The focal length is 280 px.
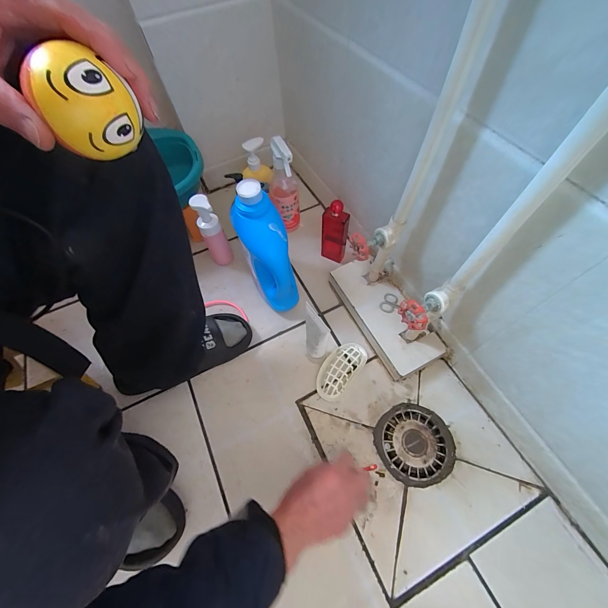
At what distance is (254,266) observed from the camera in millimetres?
542

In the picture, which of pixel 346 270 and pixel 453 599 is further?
pixel 346 270

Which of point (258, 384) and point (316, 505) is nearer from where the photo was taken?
point (316, 505)

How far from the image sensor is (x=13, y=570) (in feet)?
0.42

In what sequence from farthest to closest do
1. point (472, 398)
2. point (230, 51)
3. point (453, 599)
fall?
1. point (230, 51)
2. point (472, 398)
3. point (453, 599)

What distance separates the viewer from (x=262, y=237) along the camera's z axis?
0.48 meters

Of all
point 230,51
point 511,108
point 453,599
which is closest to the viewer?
point 511,108

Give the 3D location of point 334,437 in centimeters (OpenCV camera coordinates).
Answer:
(5.4, 23.9, 50.3)

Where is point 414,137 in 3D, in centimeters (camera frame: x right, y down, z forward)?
(15.2, -22.9, 38.6)

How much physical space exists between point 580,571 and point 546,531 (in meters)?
0.05

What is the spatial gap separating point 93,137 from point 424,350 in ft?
1.79

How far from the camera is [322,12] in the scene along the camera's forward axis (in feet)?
1.62

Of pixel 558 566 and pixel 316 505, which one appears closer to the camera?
pixel 316 505

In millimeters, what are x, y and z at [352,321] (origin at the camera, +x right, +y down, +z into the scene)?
(105, 38, 604)

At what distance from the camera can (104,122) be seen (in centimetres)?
18.2

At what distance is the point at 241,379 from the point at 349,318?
258mm

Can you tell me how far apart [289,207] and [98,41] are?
496 mm

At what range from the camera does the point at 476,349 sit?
1.535ft

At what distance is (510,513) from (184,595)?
469 mm

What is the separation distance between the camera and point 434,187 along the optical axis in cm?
40.3

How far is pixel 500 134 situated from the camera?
0.29 meters

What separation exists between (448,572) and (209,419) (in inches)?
17.32

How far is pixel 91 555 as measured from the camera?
0.498 ft
